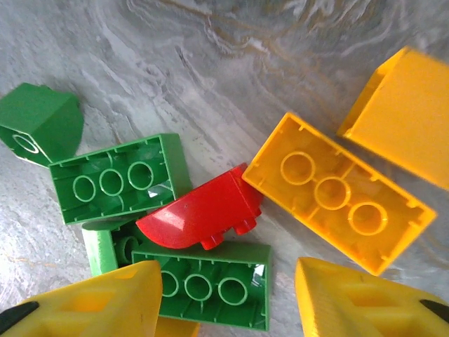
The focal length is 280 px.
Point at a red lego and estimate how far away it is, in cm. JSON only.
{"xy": [225, 203], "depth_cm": 10.6}
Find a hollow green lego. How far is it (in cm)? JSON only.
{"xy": [41, 119], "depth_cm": 12.8}
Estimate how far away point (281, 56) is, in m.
0.122
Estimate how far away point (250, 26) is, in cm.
12.4
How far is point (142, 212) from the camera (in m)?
0.137
